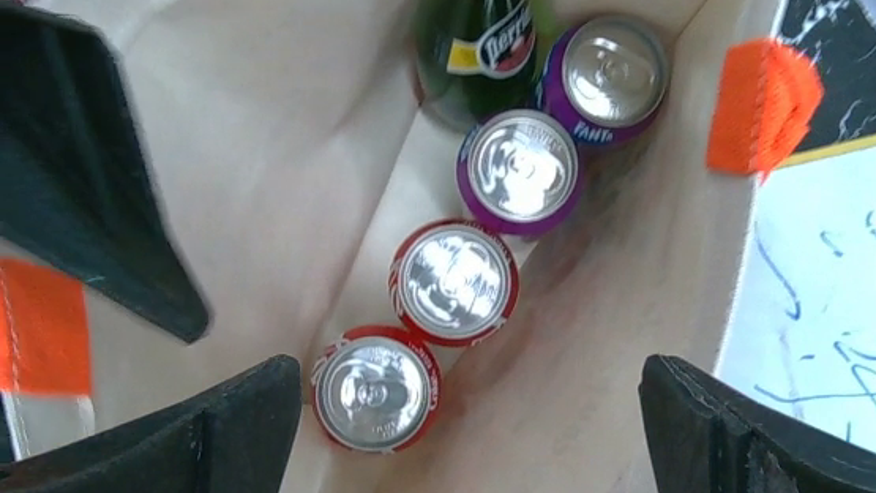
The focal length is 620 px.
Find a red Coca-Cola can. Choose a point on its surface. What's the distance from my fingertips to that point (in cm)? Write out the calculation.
Where the fingertips would meet: pixel (472, 366), depth ~ 14.9 cm
Red Coca-Cola can: pixel (453, 274), depth ~ 30.3 cm
Forward = object depth - fingertip depth = 30.3 - 14.9 = 15.4 cm
Right of the fingertips ~ -1.7 cm
Down from the fingertips ~ -2.8 cm
Straight-line distance = sqrt(forward**2 + right**2 + down**2) = sqrt(15.4**2 + (-1.7)**2 + (-2.8)**2) = 15.7 cm
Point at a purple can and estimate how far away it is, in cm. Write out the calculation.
Position in the image: (605, 81)
Opposite edges: (563, 126), (652, 30)
Size in the image = sqrt((652 - 563)**2 + (126 - 30)**2) = 131 px
Real size ~ 6.5 cm
Depth = focal length * real size / size in the image = 620 * 6.5 / 131 = 30.8 cm
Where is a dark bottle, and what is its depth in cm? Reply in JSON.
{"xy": [475, 37], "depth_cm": 28.8}
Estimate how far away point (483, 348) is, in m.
0.383
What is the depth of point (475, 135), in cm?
30.8
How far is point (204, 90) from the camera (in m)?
0.211
